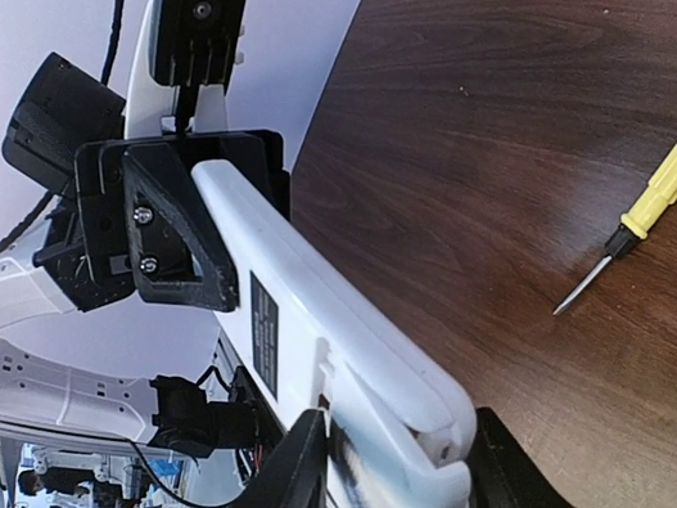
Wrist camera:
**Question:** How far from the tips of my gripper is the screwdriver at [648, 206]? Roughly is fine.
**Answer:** 185 millimeters

